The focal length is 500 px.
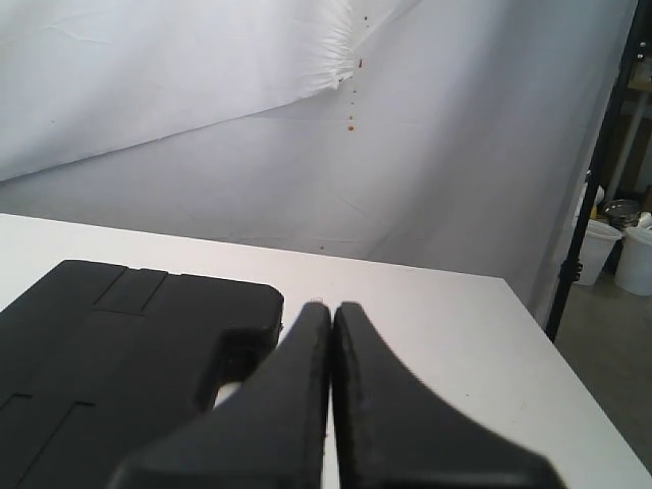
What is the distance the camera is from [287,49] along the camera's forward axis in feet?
3.05

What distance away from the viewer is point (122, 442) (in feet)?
1.00

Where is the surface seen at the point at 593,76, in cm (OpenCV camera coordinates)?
(53.7, -29.7, 101.4)

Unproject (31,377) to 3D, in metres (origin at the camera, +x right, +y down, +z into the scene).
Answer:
(-0.200, 0.103, 0.345)

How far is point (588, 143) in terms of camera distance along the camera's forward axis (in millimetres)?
1063

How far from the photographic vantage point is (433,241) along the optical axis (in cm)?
111.8

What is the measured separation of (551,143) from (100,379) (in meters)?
0.99

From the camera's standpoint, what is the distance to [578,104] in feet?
3.39

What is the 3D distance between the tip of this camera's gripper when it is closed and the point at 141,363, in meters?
0.30

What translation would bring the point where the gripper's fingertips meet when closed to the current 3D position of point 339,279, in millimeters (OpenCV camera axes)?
(19, 41, 569)

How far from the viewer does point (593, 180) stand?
105.0 centimetres

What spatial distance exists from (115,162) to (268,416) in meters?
1.04

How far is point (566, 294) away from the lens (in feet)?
3.61

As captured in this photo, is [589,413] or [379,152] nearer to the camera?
[589,413]

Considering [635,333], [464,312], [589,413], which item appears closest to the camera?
[589,413]

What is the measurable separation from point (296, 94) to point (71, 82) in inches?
16.66

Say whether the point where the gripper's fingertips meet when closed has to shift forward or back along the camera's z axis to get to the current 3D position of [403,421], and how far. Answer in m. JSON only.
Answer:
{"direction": "back", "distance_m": 0.053}

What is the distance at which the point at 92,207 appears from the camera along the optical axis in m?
1.05

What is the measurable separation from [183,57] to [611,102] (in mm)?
842

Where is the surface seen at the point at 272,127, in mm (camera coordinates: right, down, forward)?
(-105, -196, 1009)

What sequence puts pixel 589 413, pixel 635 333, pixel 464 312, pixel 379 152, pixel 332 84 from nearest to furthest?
pixel 589 413 < pixel 464 312 < pixel 332 84 < pixel 379 152 < pixel 635 333

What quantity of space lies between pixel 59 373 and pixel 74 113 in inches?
29.70

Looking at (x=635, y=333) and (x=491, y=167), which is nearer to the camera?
(x=491, y=167)

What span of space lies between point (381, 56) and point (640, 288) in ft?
8.05

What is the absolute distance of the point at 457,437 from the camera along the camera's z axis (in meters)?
0.06

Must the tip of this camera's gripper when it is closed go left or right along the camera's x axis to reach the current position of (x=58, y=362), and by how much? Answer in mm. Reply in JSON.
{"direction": "left", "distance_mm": 192}

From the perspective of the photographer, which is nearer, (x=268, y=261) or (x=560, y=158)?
(x=268, y=261)
